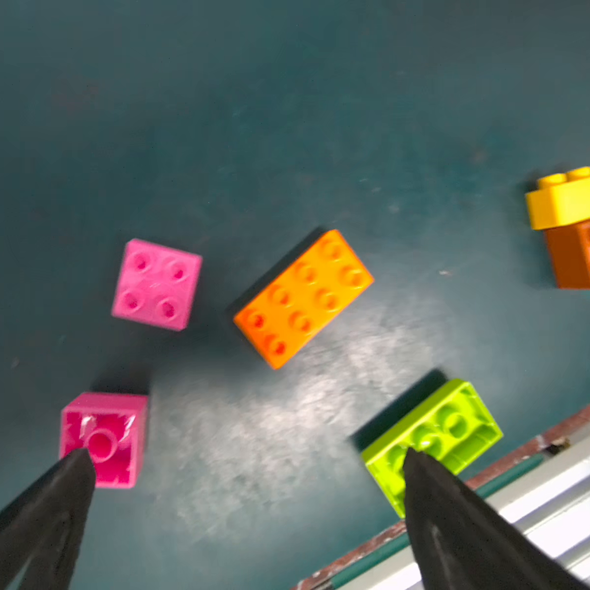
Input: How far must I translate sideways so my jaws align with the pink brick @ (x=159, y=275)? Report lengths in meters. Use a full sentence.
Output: Lining my fingers up with the pink brick @ (x=159, y=275) takes a sideways move of 0.040 m left.
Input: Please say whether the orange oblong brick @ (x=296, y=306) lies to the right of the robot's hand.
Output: Yes
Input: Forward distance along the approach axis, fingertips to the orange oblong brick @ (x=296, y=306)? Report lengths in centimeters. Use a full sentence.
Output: The forward offset of the orange oblong brick @ (x=296, y=306) from the gripper's fingertips along the gripper's pointing direction is 7.4 cm.
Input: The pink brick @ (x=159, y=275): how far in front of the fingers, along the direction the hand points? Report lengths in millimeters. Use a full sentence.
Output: The approach-axis offset between the TCP and the pink brick @ (x=159, y=275) is 68 mm.
